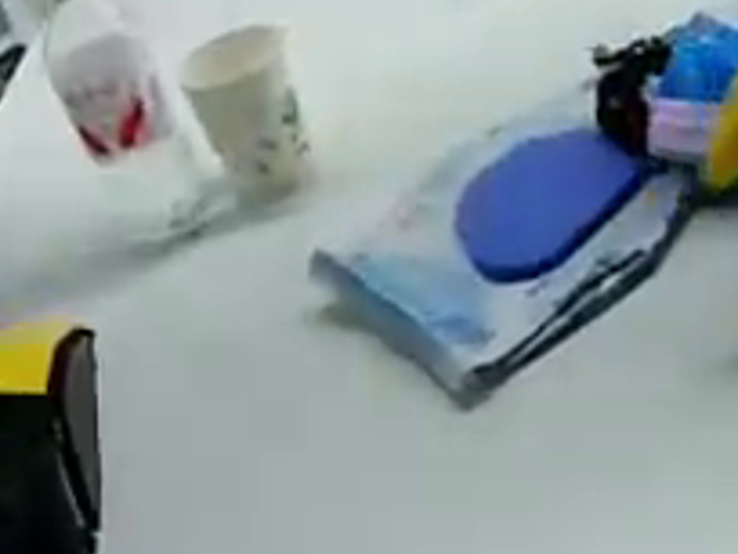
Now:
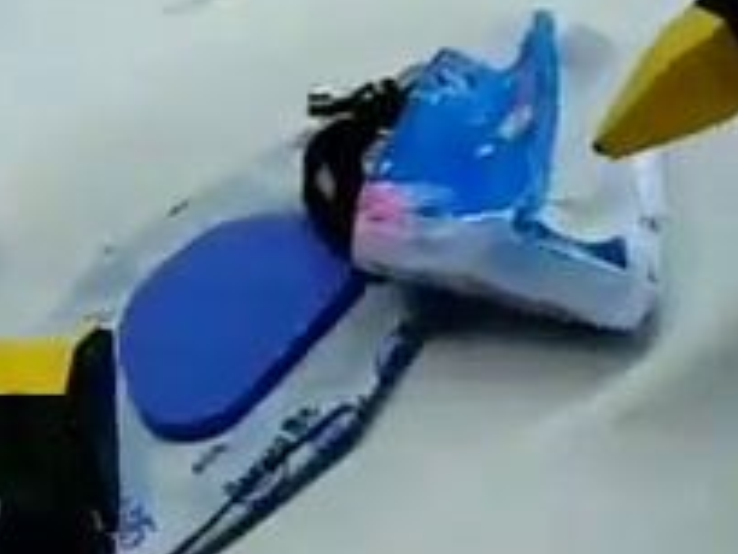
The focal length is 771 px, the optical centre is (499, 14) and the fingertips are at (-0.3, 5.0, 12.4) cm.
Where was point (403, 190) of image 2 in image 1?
[683, 101]
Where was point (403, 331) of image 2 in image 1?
[682, 199]
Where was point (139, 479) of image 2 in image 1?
[477, 309]
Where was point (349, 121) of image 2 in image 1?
[622, 69]
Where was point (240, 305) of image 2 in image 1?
[556, 188]
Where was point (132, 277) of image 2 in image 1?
[458, 178]
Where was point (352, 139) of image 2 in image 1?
[628, 81]
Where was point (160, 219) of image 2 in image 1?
[479, 138]
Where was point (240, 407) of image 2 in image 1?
[561, 254]
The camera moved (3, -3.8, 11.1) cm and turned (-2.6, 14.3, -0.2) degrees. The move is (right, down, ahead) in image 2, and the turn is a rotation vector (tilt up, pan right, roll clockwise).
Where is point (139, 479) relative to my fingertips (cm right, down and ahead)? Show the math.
In image 1: (477, 309)
Lens distortion: too large to triangulate
Estimated depth ≈ 19.1 cm
Right of the camera ≈ -11.4 cm
Down from the camera ≈ 14.7 cm
Offset = (right, down, depth) - fingertips = (-11.4, 14.7, 19.1) - (-0.3, 5.0, 12.4) = (-11.1, 9.7, 6.7) cm
Is that point where the fingertips would close? no
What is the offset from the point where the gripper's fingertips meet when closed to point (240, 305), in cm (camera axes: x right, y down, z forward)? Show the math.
In image 1: (556, 188)
Lens distortion: too large to triangulate
Estimated depth ≈ 25.3 cm
Right of the camera ≈ -9.4 cm
Down from the camera ≈ 10.5 cm
Offset = (right, down, depth) - fingertips = (-9.4, 10.5, 25.3) - (-0.3, 5.0, 12.4) = (-9.1, 5.5, 12.9) cm
Is that point where the fingertips would close? no
